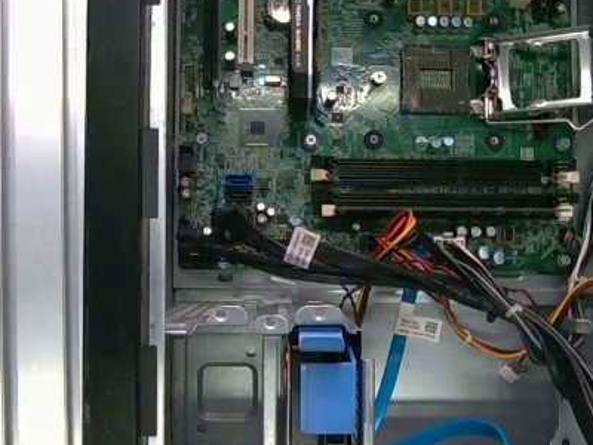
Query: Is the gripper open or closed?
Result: It can't be determined, because no gripper is clearly visible in the photo.
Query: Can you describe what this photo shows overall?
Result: The photo looks down into an open desktop computer case. A green circuit board with slots and an open metal socket bracket fills the upper part, with a bundle of black and coloured cables running below it. Blue plastic parts and blue cables sit in the metal chassis at the bottom.
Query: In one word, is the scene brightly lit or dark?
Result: Bright
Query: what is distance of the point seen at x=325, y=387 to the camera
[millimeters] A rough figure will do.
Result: 216 mm.
